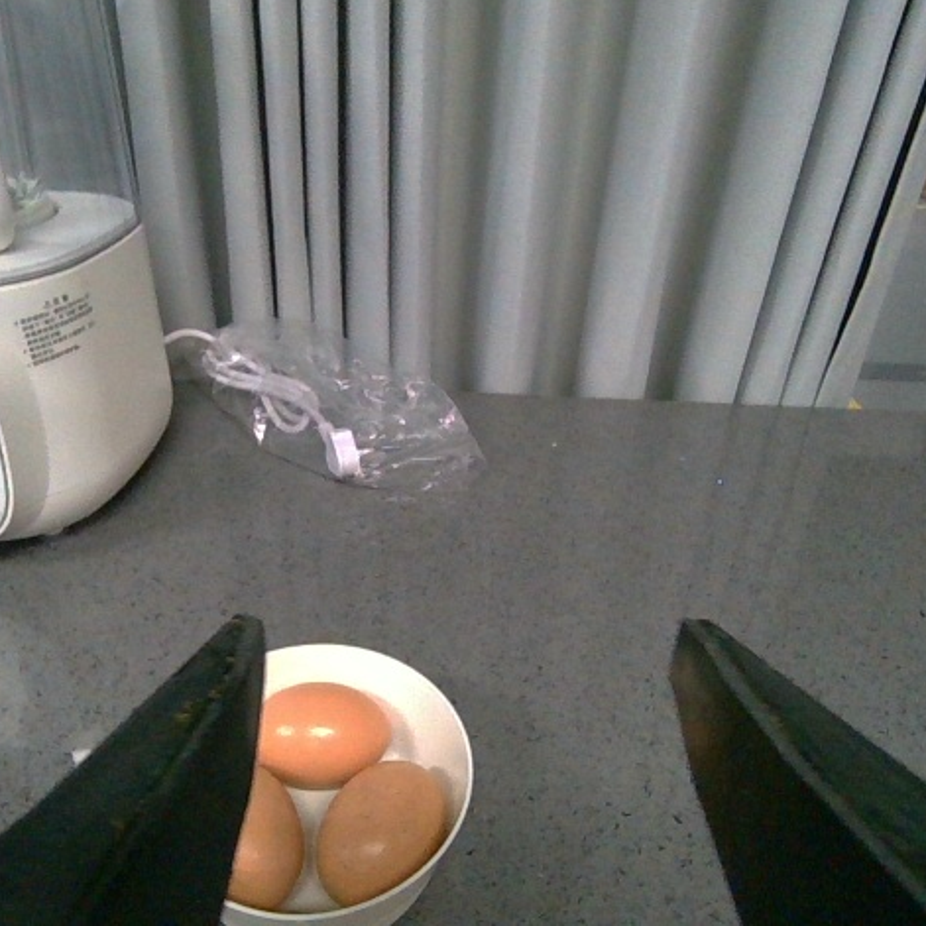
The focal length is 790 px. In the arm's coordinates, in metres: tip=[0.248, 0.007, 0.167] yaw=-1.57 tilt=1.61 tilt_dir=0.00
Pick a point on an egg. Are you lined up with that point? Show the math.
Egg: pixel (323, 730)
Where the gripper would land if lowered straight down: below the picture
Offset right in the picture ≈ -0.038 m
Offset up in the picture ≈ 0.143 m
Picture right, in the arm's axes = (cos(yaw), sin(yaw)) = (cos(-1.57), sin(-1.57)) = (0.001, -1.000)
Picture up, in the arm's axes = (-sin(yaw), cos(yaw)) = (1.000, 0.001)
Move = offset right · picture right + offset up · picture up = -0.038 · (0.001, -1.000) + 0.143 · (1.000, 0.001) = (0.143, 0.038) m
Target = tip + move = (0.248, 0.007) + (0.143, 0.038) = (0.391, 0.045) m
Length of the move = √(0.143² + 0.038²) = 0.148 m
Lined up (within 0.02 m)? 0.148 ≥ 0.02, so no
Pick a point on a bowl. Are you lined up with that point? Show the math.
Bowl: pixel (427, 734)
Where the gripper would land if lowered straight down: below the picture
Offset right in the picture ≈ 0.003 m
Offset up in the picture ≈ 0.149 m
Picture right, in the arm's axes = (cos(yaw), sin(yaw)) = (cos(-1.57), sin(-1.57)) = (0.001, -1.000)
Picture up, in the arm's axes = (-sin(yaw), cos(yaw)) = (1.000, 0.001)
Move = offset right · picture right + offset up · picture up = 0.003 · (0.001, -1.000) + 0.149 · (1.000, 0.001) = (0.149, -0.003) m
Target = tip + move = (0.248, 0.007) + (0.149, -0.003) = (0.397, 0.004) m
Length of the move = √(0.149² + (-0.003)²) = 0.149 m
Lined up (within 0.02 m)? 0.149 ≥ 0.02, so no
